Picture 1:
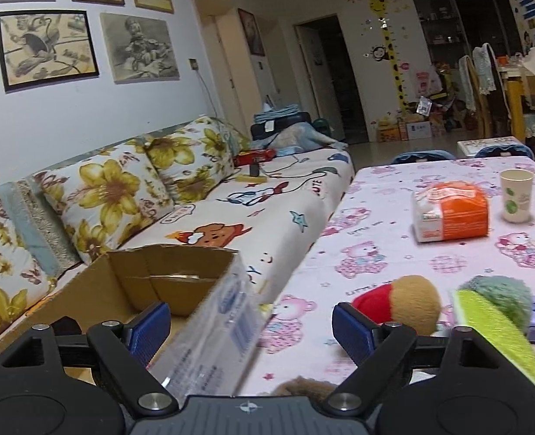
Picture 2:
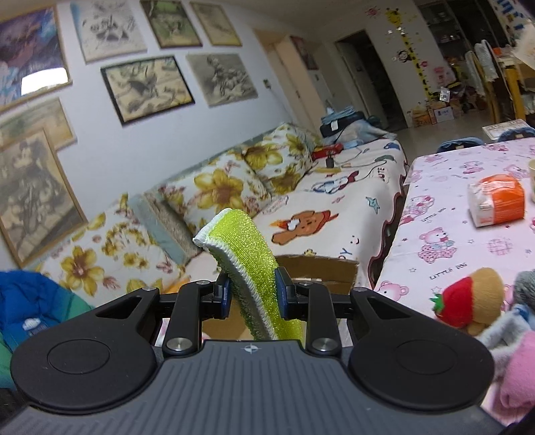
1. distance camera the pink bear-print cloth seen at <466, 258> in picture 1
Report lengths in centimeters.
32.3 cm
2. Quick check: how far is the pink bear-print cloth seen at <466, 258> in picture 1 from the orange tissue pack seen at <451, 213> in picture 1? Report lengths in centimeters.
6.2 cm
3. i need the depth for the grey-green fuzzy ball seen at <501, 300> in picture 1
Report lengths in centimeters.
16.6 cm
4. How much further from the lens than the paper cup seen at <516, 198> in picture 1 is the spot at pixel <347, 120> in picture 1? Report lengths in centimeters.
365.7 cm
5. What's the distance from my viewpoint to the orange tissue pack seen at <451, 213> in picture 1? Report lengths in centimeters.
35.6 cm
